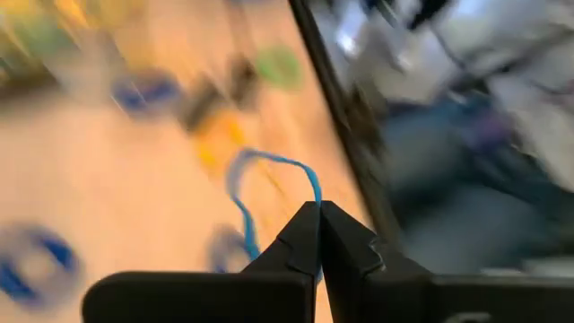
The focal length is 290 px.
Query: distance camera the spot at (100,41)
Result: 0.296 meters
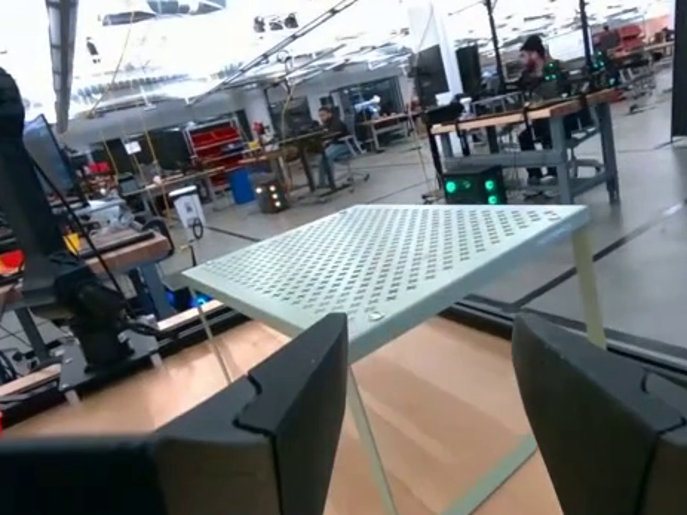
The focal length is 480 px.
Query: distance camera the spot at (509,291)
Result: 2.471 meters
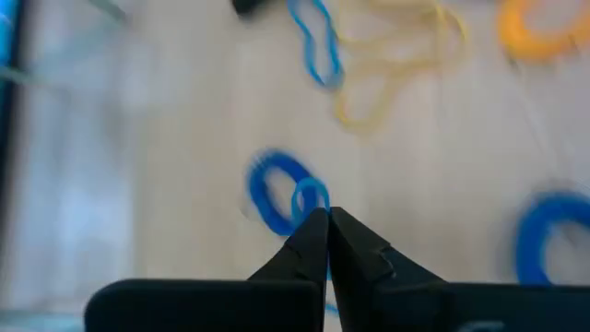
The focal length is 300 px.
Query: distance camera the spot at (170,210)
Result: 0.248 meters
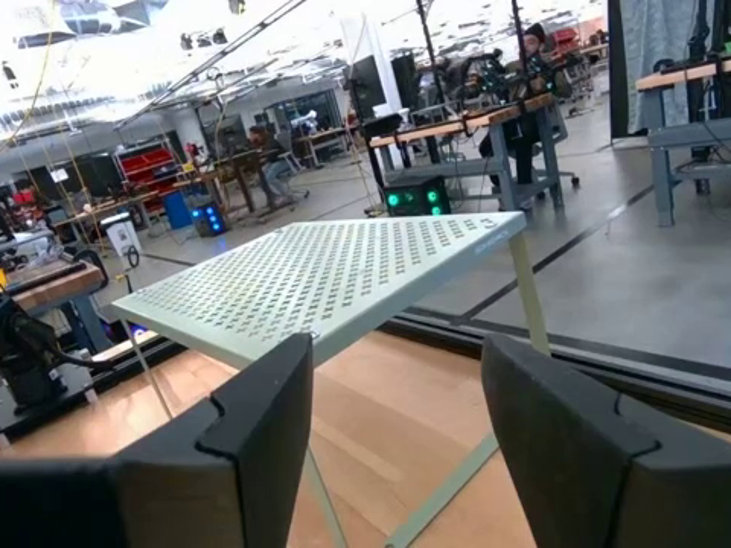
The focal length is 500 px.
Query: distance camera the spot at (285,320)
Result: 0.295 meters
